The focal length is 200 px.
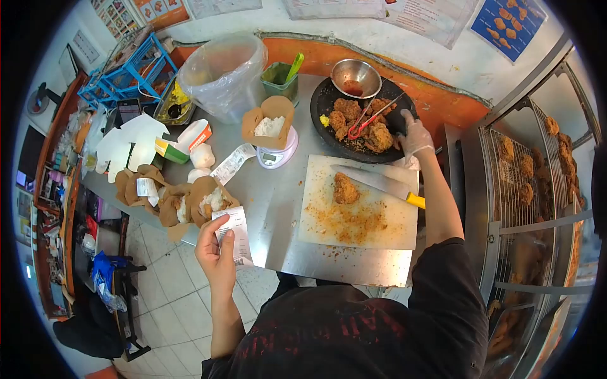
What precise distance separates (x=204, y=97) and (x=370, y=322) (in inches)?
23.59

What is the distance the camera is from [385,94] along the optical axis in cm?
58.8

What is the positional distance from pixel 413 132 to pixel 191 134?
2.319 ft

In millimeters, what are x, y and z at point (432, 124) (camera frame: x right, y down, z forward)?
(547, -298, 713)

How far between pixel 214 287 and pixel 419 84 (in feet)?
2.78

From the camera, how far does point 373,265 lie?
1.642ft

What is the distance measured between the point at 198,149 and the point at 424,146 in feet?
2.16

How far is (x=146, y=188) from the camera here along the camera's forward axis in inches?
17.10

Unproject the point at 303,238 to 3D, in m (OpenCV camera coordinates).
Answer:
(-0.018, 0.129, 0.514)

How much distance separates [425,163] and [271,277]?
1219 millimetres

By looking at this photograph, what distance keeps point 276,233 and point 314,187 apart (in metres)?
0.17

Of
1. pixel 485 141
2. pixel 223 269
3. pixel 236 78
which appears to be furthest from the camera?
pixel 485 141

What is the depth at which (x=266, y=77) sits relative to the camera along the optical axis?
20.01 inches

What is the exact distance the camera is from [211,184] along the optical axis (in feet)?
1.63

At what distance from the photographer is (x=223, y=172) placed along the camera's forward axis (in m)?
0.55

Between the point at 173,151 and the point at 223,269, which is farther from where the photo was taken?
the point at 173,151

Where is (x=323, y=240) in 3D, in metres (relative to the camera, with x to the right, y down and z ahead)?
(0.034, 0.133, 0.509)

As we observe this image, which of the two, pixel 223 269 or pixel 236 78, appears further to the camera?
pixel 236 78

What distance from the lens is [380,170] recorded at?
0.56 metres

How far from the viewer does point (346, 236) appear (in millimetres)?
508

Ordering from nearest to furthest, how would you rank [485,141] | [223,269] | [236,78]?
[223,269] < [236,78] < [485,141]

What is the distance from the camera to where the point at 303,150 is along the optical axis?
1.929 ft
